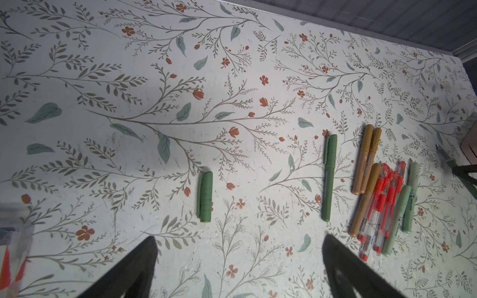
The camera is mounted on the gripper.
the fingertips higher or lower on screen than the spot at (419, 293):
higher
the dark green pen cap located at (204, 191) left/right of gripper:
left
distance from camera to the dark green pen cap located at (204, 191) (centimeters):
21
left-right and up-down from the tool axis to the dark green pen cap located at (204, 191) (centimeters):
left: 4, down: 5
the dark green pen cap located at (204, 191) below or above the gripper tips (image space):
above
